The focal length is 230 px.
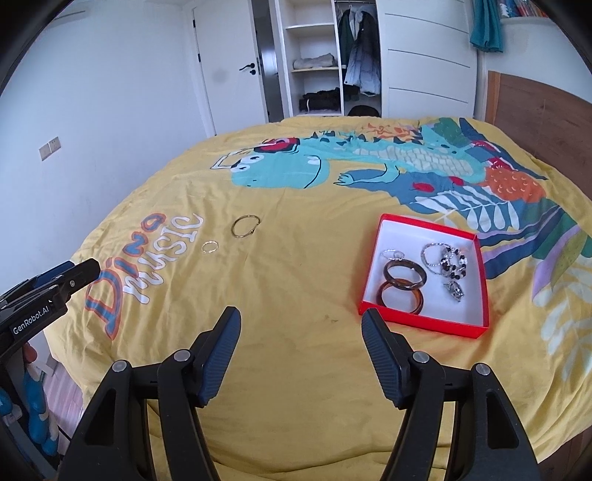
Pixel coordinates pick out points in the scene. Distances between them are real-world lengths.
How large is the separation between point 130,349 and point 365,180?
2.153 feet

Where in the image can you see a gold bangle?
(245, 226)

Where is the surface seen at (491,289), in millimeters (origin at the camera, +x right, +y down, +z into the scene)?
(332, 65, 293)

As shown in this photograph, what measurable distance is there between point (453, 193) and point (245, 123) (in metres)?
1.97

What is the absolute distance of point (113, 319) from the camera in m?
0.32

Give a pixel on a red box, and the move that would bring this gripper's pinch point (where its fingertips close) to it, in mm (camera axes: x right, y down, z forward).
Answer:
(422, 320), offset (163, 55, 140)

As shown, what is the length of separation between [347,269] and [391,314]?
117 millimetres

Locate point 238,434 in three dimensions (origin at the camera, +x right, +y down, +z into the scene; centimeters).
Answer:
(-7.6, 21.8, 20.3)

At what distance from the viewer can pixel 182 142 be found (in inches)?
73.36

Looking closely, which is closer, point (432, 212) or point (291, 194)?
point (432, 212)

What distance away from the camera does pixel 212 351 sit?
0.08m

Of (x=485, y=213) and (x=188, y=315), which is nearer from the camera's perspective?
(x=188, y=315)

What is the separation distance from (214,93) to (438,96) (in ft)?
6.66

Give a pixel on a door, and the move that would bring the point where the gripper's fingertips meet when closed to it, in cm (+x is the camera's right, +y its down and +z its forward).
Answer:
[229,67], offset (-64.1, -170.3, 134.1)

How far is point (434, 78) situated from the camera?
39.77 inches

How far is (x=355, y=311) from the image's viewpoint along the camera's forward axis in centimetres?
32.0

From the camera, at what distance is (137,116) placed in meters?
1.25

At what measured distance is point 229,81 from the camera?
1588 mm

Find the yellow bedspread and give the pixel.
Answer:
(296, 289)

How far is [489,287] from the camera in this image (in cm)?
29.9

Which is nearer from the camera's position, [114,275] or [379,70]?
[114,275]

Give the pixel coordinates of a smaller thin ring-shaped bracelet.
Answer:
[210,247]

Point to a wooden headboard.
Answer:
(537, 111)
